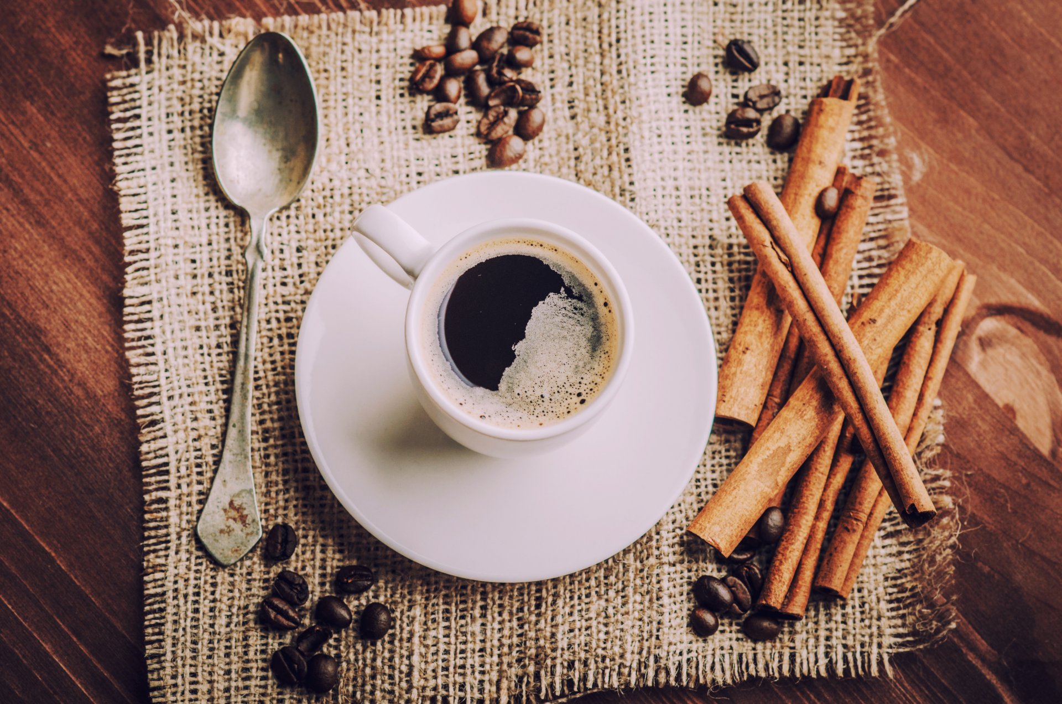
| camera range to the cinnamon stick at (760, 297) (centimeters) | 28.1 |
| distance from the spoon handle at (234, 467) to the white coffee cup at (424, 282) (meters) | 0.094 |
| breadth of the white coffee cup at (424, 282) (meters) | 0.056 |
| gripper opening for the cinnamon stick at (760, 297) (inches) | 0.7 |
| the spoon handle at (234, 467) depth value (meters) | 0.275 |
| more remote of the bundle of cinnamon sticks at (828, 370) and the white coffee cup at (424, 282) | bundle of cinnamon sticks |
